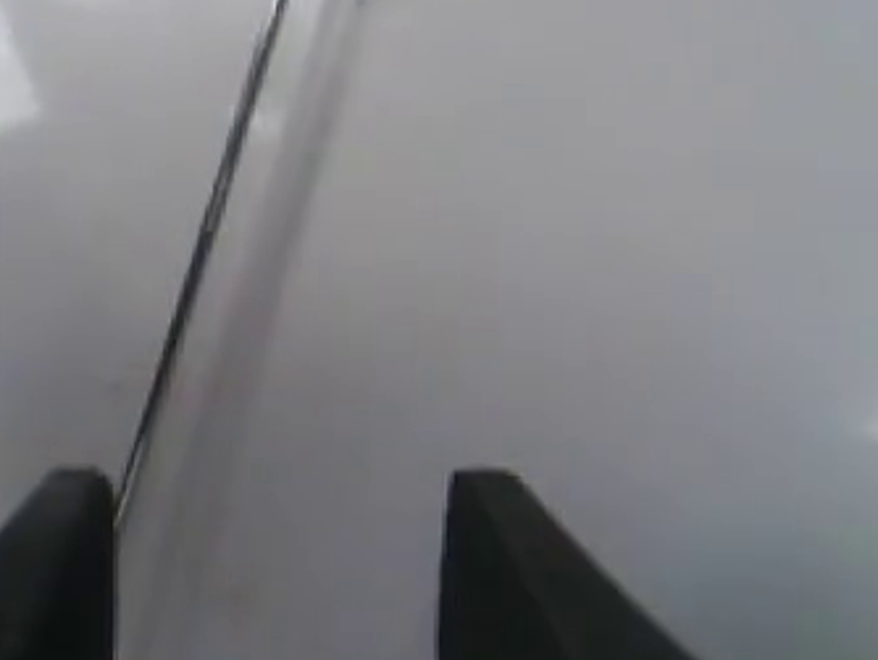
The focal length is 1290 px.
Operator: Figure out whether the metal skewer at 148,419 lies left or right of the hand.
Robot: left
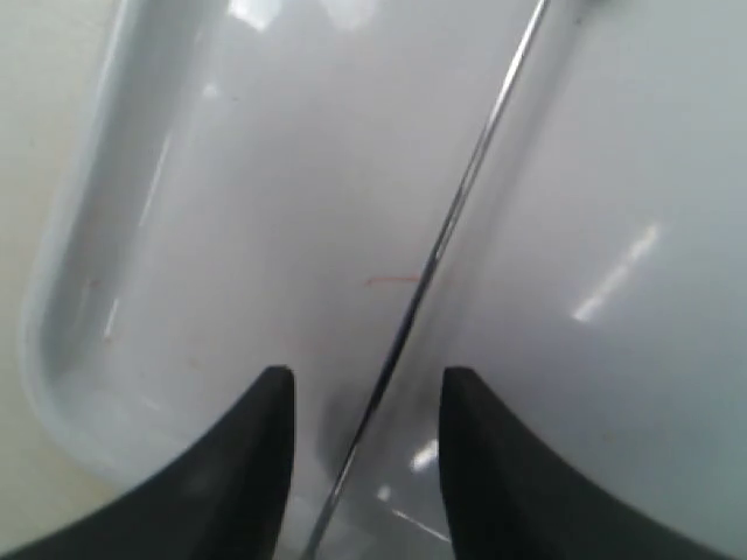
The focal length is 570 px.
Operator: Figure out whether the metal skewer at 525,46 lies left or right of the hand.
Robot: right
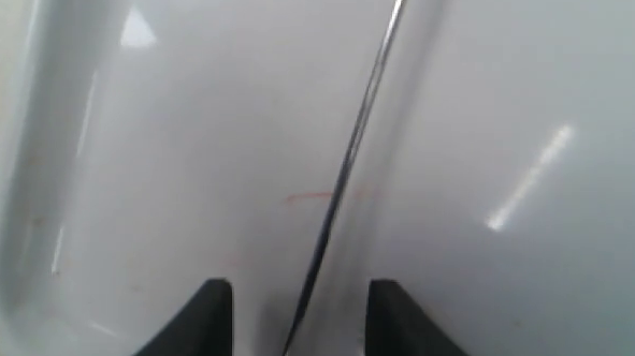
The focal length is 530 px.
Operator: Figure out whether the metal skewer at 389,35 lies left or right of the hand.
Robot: right
